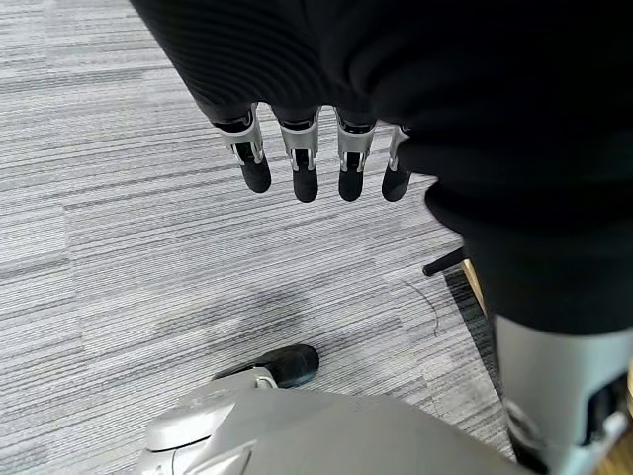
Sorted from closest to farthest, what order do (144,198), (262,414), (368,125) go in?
(368,125) < (262,414) < (144,198)

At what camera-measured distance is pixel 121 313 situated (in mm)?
511

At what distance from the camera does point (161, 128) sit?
61.8 cm

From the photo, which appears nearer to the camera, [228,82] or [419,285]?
[228,82]

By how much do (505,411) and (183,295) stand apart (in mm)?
542

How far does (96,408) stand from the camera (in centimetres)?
46.9

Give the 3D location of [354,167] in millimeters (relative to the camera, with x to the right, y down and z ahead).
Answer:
(18, -51, 180)

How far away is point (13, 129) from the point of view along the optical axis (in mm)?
558

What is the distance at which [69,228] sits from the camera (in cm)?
53.2

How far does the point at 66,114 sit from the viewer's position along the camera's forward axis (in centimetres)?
58.6

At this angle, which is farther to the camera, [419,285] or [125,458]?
[419,285]

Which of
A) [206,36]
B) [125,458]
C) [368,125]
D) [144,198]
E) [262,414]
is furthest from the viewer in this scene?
[144,198]

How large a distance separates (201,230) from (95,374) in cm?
28.0

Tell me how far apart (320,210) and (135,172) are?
35.7 centimetres

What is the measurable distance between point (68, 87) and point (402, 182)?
29.33 inches

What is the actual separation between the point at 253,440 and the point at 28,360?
21.02 inches

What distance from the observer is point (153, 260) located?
0.543 meters

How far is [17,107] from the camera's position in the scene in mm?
571

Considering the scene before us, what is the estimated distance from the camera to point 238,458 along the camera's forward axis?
0.135m

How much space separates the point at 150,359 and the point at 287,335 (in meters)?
0.221

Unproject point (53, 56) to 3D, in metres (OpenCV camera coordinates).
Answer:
(-0.542, -0.399, 0.615)

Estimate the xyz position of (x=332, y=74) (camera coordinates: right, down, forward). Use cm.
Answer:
(0.2, -3.8, 6.6)
